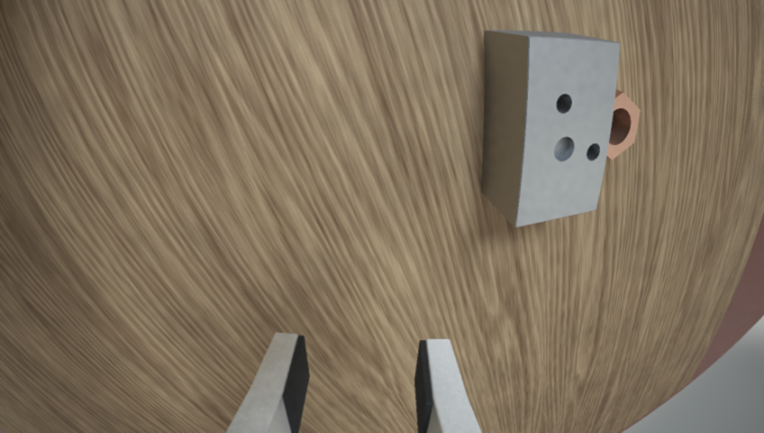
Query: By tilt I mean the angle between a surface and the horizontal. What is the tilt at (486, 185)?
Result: About 90 degrees
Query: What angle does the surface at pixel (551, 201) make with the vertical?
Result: About 90 degrees
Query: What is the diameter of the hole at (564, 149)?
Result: About 0.5 inches
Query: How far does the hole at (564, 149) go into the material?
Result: About 0.2 inches
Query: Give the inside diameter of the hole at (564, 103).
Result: About 0.4 inches
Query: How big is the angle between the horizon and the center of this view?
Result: About 58 degrees
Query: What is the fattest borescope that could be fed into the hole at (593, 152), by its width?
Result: About 0.4 inches
